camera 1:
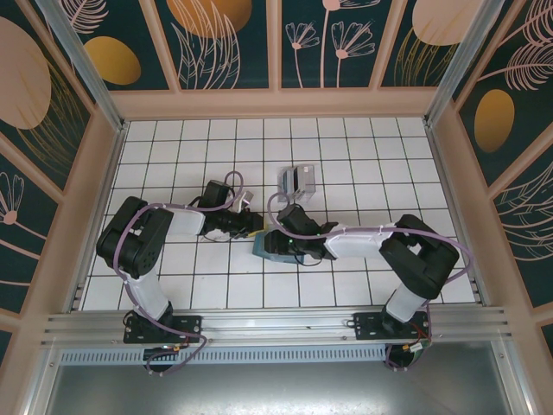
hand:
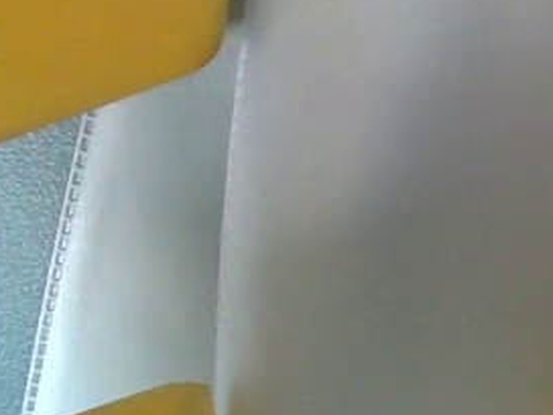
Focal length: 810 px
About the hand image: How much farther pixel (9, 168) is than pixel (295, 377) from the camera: 3.0 cm.
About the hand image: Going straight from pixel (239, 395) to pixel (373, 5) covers 4.6 cm.
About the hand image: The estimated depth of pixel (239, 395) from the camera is 9.4 cm.
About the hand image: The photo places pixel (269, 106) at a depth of 8.7 cm.
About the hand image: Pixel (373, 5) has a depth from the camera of 7.8 cm.
